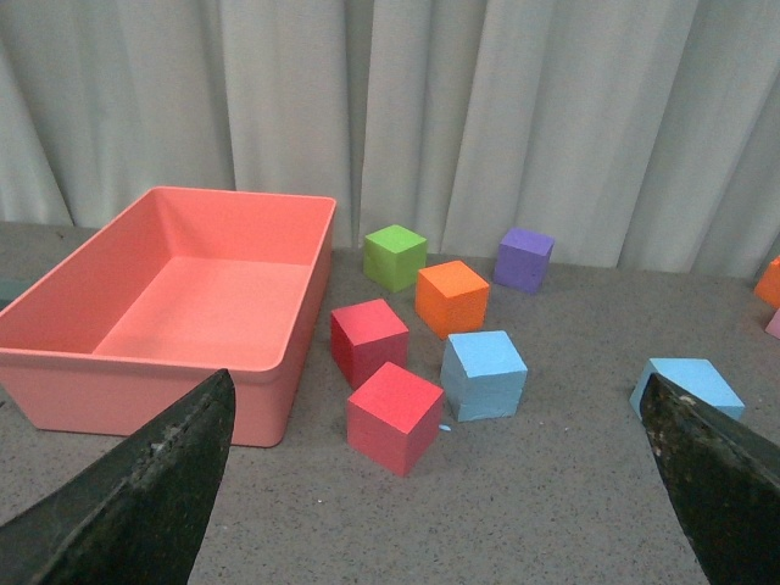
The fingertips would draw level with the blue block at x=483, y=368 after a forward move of 27 cm.
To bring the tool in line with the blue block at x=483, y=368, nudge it right.
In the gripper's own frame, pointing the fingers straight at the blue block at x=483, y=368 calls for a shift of 8 cm right and 20 cm down.
